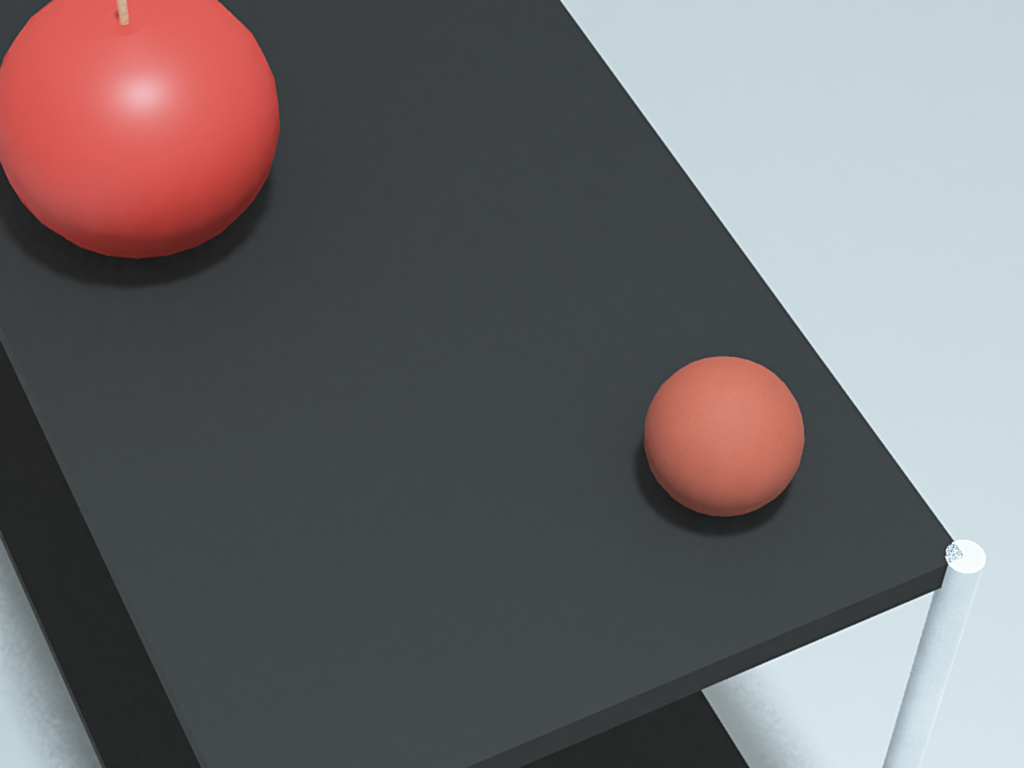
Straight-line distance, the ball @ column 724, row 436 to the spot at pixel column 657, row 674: 6.0 cm.
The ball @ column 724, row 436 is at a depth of 58.5 cm.
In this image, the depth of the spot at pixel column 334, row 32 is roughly 71.9 cm.
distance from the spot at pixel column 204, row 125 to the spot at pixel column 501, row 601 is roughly 14.2 cm
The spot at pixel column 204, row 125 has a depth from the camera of 61.7 cm.
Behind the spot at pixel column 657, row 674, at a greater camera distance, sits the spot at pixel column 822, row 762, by 24.0 cm.
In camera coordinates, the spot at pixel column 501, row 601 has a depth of 59.6 cm.
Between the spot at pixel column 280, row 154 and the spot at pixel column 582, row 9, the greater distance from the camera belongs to the spot at pixel column 582, row 9.
